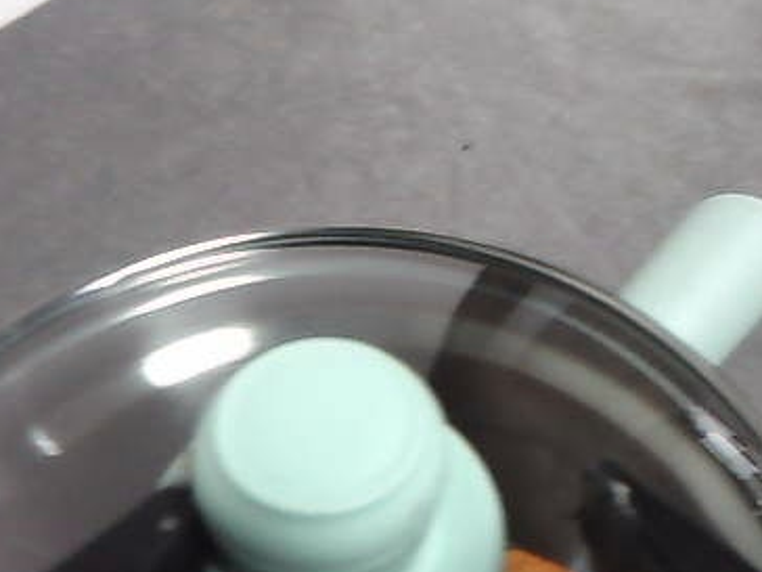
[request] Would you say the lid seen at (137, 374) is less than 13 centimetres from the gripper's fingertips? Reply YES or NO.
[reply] YES
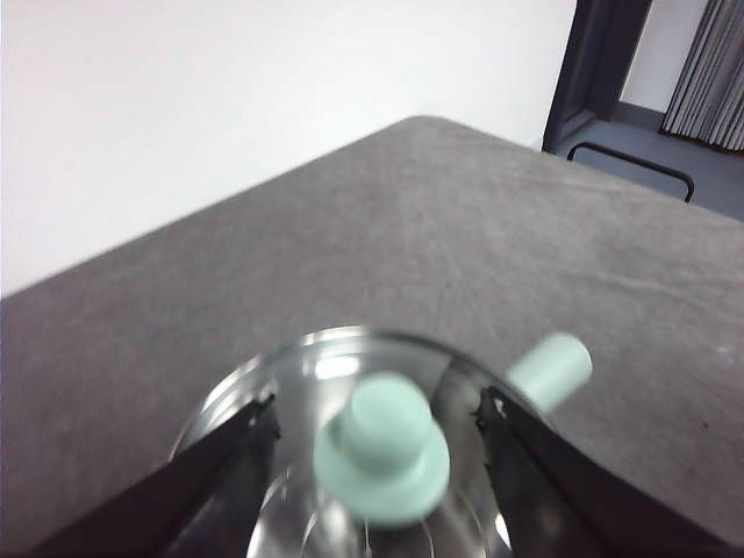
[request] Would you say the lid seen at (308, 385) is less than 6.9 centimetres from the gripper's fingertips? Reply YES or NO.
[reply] NO
